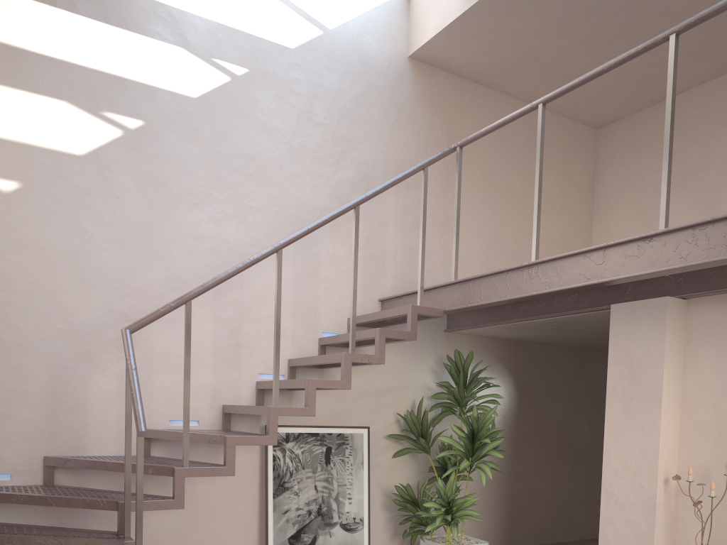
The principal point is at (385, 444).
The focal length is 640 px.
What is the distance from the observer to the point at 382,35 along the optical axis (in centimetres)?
522

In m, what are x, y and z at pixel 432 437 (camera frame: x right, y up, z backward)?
(0.42, 0.06, -5.75)

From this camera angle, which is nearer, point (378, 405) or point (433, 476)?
point (378, 405)

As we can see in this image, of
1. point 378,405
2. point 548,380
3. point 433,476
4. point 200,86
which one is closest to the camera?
point 200,86

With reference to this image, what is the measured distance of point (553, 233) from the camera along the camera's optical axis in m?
6.37

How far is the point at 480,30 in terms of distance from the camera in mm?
4954

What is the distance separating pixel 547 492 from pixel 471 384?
1711 mm

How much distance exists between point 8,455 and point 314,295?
7.94 ft

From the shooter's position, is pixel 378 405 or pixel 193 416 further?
pixel 378 405

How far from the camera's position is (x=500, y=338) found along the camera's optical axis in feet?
19.9

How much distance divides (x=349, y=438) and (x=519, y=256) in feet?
8.36

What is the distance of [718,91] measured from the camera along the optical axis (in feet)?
18.1

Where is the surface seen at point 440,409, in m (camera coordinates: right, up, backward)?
(0.50, 0.31, -5.77)

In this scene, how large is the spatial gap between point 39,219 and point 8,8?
123cm

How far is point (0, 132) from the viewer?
389 centimetres

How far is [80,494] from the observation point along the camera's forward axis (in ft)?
12.3

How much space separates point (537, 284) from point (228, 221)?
2293mm

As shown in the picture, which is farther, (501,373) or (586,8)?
(501,373)

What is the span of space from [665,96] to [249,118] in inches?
150

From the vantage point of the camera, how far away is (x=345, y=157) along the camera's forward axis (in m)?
5.12

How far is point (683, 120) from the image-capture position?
19.0ft

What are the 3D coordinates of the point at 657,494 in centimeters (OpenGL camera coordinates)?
(159, -29, -377)

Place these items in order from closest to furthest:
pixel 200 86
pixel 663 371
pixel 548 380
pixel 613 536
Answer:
pixel 663 371, pixel 613 536, pixel 200 86, pixel 548 380
